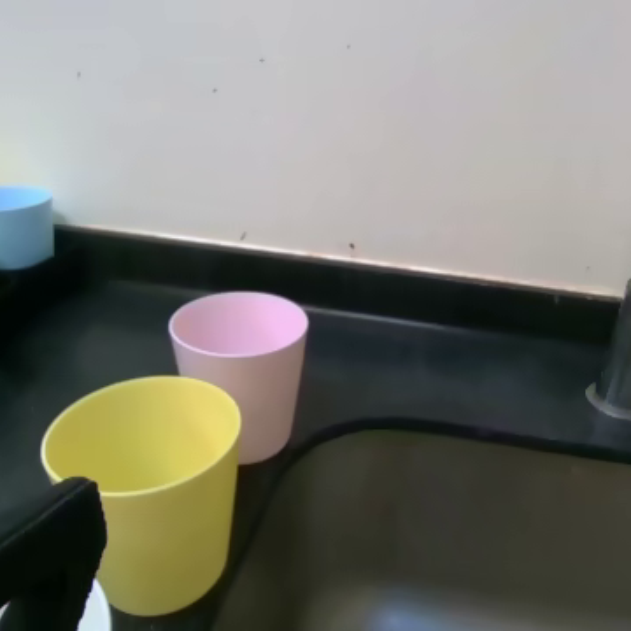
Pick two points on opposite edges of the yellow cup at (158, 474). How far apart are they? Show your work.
Actual size: about 10.0 cm
Edges: (115, 384), (211, 584)
Size in the image = sqrt((211 - 115)^2 + (584 - 384)^2) = 222 px
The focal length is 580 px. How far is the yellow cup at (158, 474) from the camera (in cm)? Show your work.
Distance from the camera = focal length * actual size / size in the image = 580 * 10.0 / 222 = 26.1 cm
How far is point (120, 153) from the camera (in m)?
0.496
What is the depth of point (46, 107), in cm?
48.7
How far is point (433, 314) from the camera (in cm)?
50.5
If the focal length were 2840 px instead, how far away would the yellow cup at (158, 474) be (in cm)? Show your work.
Distance from the camera = focal length * actual size / size in the image = 2840 * 10.0 / 222 = 127.9 cm
